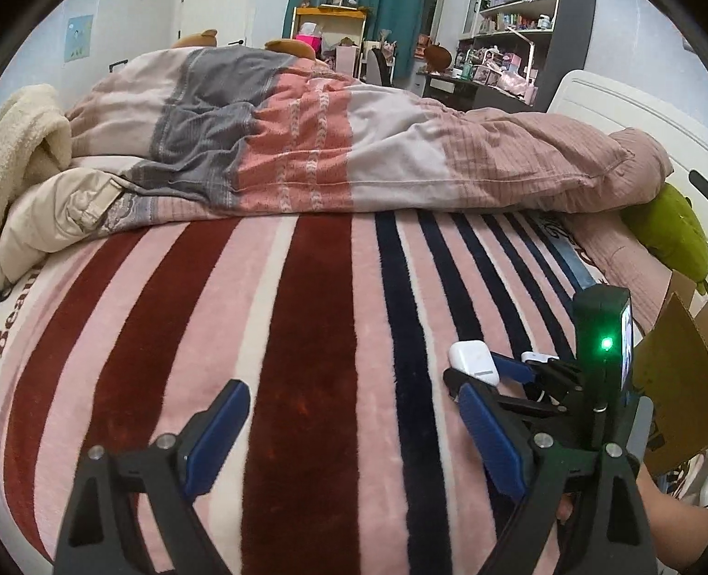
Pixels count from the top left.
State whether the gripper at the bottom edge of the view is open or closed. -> Open
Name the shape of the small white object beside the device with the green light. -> A rounded square
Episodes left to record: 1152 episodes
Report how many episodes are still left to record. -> There are 1152 episodes left to record.
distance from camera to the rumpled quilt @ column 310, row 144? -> approximately 0.359 m
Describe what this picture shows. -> A gripper's jaws reach over a bed with striped bedding and a bunched-up quilt, while a second gripper device with a green light is held at the right near a cardboard box.
